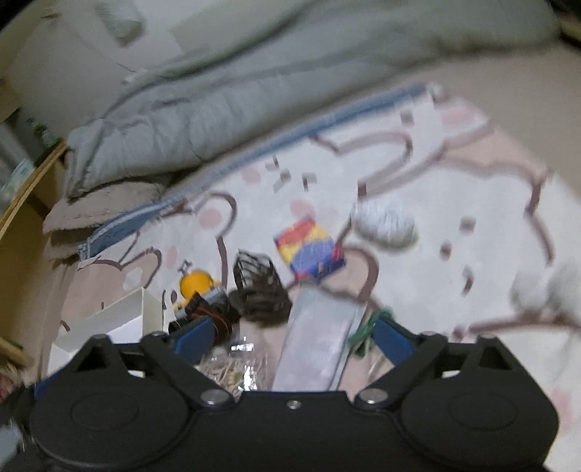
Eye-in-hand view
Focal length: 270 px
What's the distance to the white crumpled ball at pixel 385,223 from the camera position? 280 millimetres
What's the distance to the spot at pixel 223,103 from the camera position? 583 millimetres
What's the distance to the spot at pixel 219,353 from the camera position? 303 millimetres
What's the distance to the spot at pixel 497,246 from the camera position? 235 millimetres
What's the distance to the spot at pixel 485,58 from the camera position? 476 millimetres
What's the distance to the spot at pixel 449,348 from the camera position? 78 millimetres
